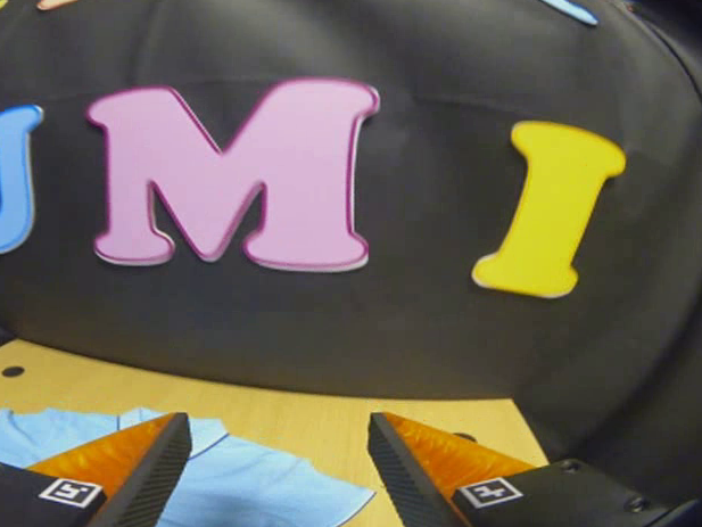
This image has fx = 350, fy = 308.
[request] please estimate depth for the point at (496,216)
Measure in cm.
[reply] 42.5 cm.
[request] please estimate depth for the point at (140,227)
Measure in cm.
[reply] 39.8 cm.
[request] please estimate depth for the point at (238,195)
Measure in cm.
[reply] 39.3 cm.
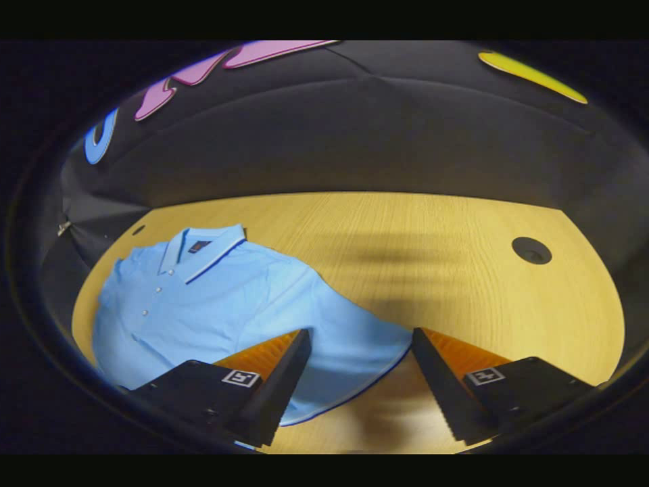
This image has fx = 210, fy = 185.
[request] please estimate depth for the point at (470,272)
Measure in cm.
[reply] 17.2 cm.
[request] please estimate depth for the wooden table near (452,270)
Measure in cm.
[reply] 17.9 cm.
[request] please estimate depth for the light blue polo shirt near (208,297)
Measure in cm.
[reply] 20.4 cm.
